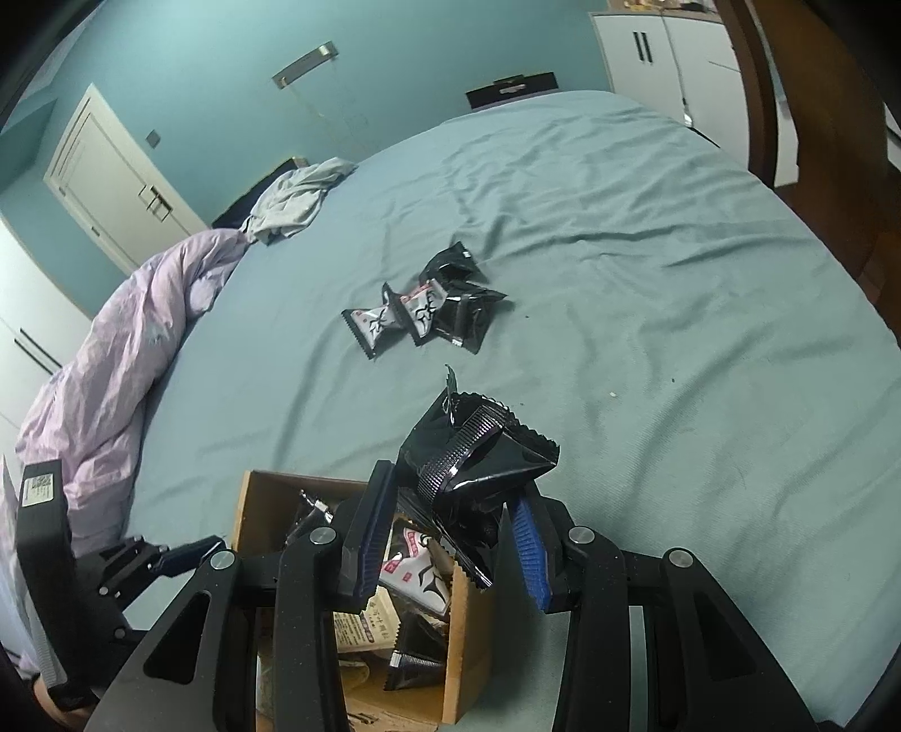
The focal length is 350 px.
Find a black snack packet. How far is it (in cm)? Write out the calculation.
Pixel: (467, 453)
Edges: (436, 532), (509, 410)
Apparent size = √((509 − 436)² + (532 − 410)²) = 142 px
Physical size ≈ 4.7 cm
Distance from the camera = focal length × physical size / apparent size = 350 × 4.7 / 142 = 11.6 cm
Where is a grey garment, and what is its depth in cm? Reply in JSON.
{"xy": [289, 204], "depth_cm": 66.6}
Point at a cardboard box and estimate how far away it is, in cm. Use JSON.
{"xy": [270, 499], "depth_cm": 22.9}
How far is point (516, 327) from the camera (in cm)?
29.4
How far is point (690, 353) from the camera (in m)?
0.215
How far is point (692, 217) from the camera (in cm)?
27.5
